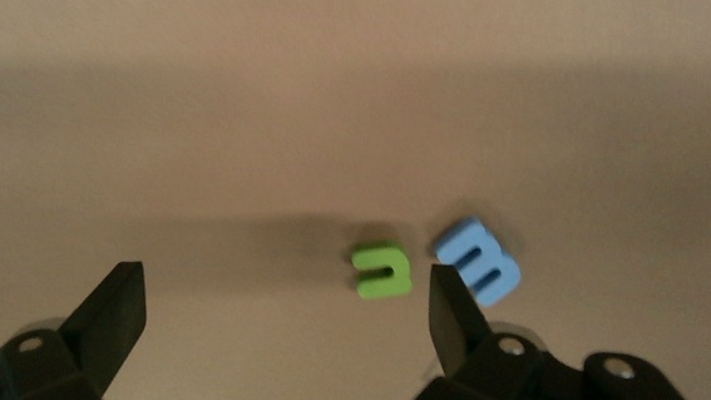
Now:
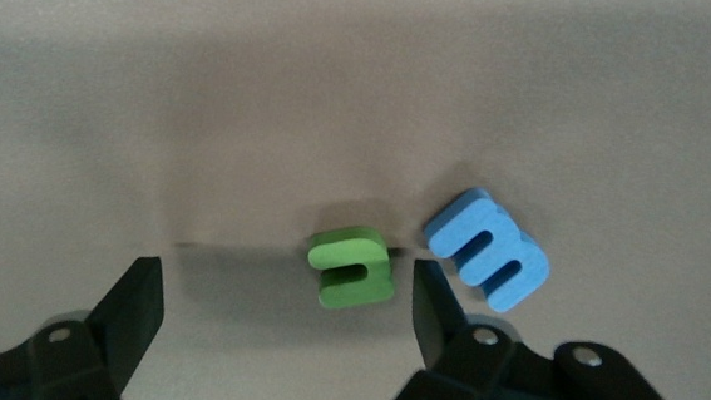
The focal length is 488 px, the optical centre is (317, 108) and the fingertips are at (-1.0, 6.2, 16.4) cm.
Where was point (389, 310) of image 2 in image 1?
[406, 302]
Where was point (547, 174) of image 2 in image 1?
[521, 209]
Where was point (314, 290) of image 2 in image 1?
[353, 283]
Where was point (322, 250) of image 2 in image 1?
[363, 255]
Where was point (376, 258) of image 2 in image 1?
[401, 263]
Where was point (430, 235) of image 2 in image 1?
[438, 247]
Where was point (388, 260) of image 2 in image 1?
[408, 264]
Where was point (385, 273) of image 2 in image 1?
[406, 274]
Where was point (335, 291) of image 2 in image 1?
[369, 285]
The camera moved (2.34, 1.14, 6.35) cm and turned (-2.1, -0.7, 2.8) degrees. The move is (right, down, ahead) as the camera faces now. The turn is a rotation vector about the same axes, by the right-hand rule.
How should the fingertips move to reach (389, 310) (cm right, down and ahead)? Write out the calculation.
In image 1: (406, 302)
Lens distortion: small
Corrected for the turn = (406, 302) rotated by (2.1, 0.7, -2.8) degrees = (420, 277)
Parallax in y = 277 − 310 = -33 px
Pixels from centre = 277 − 108 = 169 px
Depth = (focal length × move down − pixels from centre × move ahead) ÷ parallax = (488 × 1.14 − 169 × 6.35) ÷ (-33) = (556.32 − 1073.15) ÷ (-33) = -516.83 ÷ (-33) = 15.7 cm
Right of the camera = (x − centre x) × depth ÷ focal length = (389 − 317) × 15.7 ÷ 488 = 2.3 cm
Down from the camera = (y − centre y) × depth ÷ focal length = (310 − 108) × 15.7 ÷ 488 = 6.5 cm
From the fingertips = (right, down, depth) − fingertips = (2.3, 6.5, 15.7) − (-1.0, 6.2, 16.4) = (3.3, 0.3, -0.7) cm
Would the fingertips close on that exact spot? maybe
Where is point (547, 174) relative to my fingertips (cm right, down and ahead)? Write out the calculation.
In image 1: (521, 209)
Lens distortion: small
Corrected for the turn = (521, 209) rotated by (2.1, 0.7, -2.8) degrees = (531, 181)
Parallax in x = 531 − 547 = -16 px
Pixels from centre = 531 − 317 = 214 px
Depth = (focal length × move right − pixels from centre × move ahead) ÷ parallax = (488 × 2.34 − 214 × 6.35) ÷ (-16) = (1141.92 − 1358.9) ÷ (-16) = -216.98 ÷ (-16) = 13.6 cm
Right of the camera = (x − centre x) × depth ÷ focal length = (547 − 317) × 13.6 ÷ 488 = 6.4 cm
Down from the camera = (y − centre y) × depth ÷ focal length = (174 − 108) × 13.6 ÷ 488 = 1.8 cm
From the fingertips = (right, down, depth) − fingertips = (6.4, 1.8, 13.6) − (-1.0, 6.2, 16.4) = (7.4, -4.4, -2.8) cm
Would the fingertips close on that exact spot? no
